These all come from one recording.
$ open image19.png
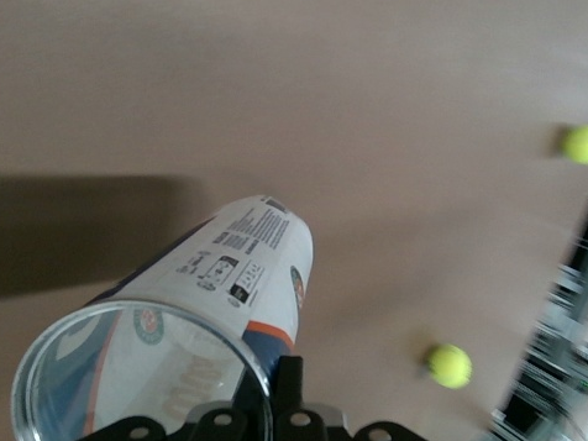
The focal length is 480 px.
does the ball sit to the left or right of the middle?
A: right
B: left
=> A
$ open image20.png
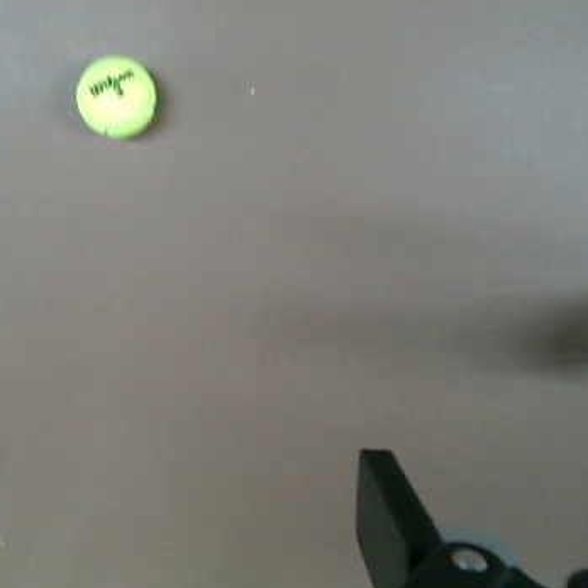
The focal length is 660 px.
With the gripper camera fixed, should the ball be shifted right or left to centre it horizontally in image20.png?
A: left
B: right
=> B
